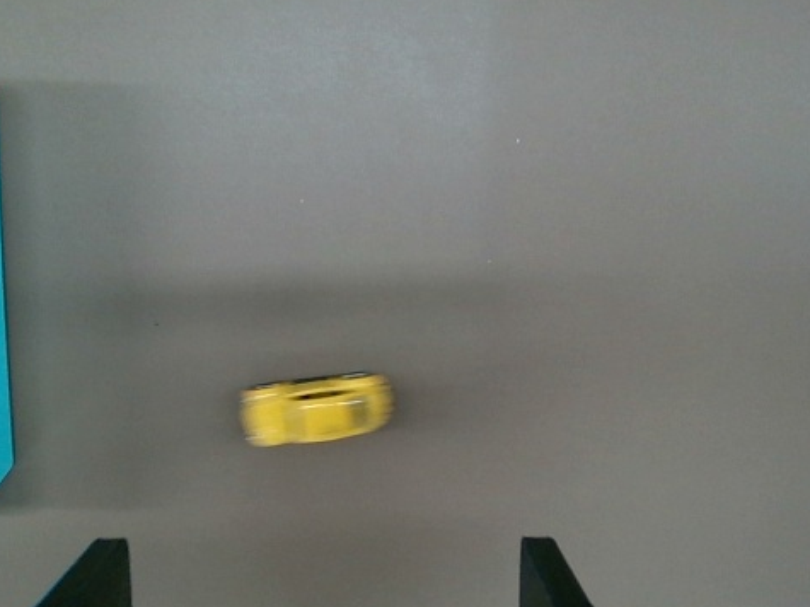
L/R of the yellow beetle car at x=316, y=410 w.r.t. gripper ... left
